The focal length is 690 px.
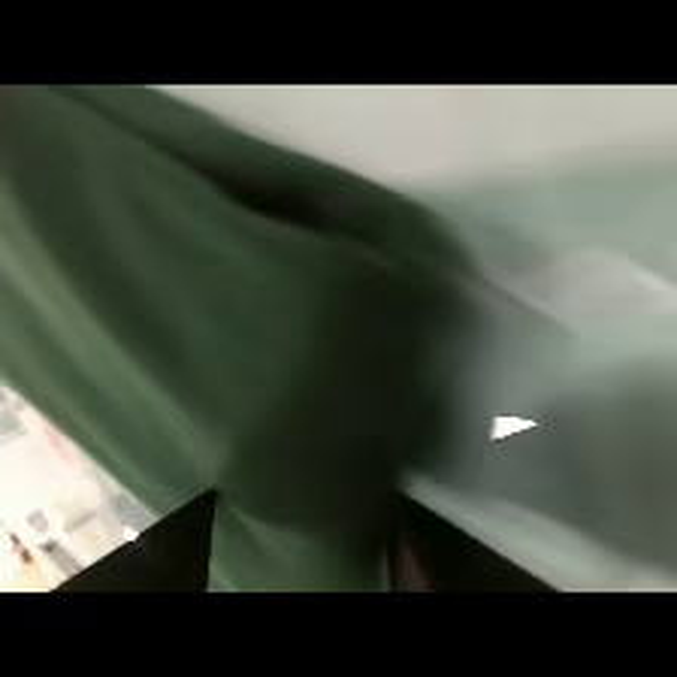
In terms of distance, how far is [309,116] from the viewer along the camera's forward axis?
14.1 centimetres

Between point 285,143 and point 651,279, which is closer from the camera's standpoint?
point 651,279

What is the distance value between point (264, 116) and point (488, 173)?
0.058 meters

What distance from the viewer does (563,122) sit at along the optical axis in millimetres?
101

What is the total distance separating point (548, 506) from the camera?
14.2cm

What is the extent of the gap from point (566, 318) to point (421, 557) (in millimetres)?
68

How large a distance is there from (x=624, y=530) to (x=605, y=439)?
2.0 centimetres

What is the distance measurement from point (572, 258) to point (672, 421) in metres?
0.031

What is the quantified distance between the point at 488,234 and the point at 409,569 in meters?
0.086

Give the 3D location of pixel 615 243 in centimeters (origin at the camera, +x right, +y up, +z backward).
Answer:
(4.8, 2.0, -10.4)

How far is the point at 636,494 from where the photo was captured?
12.4 centimetres

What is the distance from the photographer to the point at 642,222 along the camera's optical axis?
3.91 inches

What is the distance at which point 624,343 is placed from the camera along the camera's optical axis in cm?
11.2

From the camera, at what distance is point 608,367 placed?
0.116 metres

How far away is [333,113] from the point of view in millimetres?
136

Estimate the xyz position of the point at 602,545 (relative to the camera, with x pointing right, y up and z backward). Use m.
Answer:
(0.061, -0.033, -0.136)

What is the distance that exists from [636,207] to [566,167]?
0.012 metres

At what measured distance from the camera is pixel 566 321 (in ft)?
0.387

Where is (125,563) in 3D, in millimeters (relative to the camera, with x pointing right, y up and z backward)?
(-34, -38, -142)
